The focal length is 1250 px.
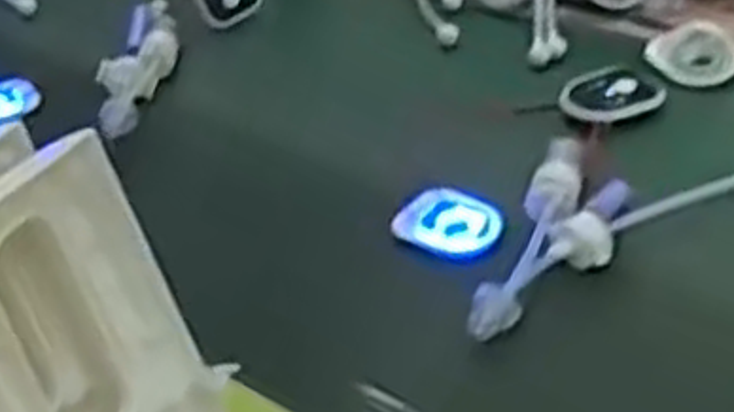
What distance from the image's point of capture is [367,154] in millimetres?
785

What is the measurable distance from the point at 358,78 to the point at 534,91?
118 millimetres

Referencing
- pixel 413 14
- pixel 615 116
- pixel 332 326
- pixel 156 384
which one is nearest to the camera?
pixel 156 384

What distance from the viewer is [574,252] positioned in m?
0.68

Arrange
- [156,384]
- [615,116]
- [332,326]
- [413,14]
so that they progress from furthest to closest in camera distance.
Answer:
[413,14] > [615,116] > [332,326] > [156,384]

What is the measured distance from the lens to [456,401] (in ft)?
2.06

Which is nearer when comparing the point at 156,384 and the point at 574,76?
the point at 156,384

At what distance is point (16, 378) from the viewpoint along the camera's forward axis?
46.1cm

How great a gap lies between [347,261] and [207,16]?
31.5 centimetres

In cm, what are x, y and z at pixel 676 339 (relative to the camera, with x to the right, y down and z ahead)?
(16.3, 7.1, 69.4)

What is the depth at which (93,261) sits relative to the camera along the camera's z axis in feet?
1.61

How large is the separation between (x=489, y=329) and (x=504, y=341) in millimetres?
13

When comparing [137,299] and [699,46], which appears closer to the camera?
[137,299]

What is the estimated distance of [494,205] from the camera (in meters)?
0.73

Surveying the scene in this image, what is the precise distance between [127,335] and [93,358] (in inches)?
1.02

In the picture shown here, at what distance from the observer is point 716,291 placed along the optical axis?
0.71 m

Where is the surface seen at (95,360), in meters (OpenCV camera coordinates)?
(-0.113, 0.065, 0.517)

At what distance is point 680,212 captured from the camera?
28.32 inches

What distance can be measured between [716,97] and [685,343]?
0.594 feet

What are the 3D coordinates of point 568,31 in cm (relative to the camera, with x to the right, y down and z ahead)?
(13.7, -12.0, 87.5)

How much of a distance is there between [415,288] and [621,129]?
0.617 ft

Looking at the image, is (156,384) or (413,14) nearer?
(156,384)

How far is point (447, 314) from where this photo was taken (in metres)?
0.67
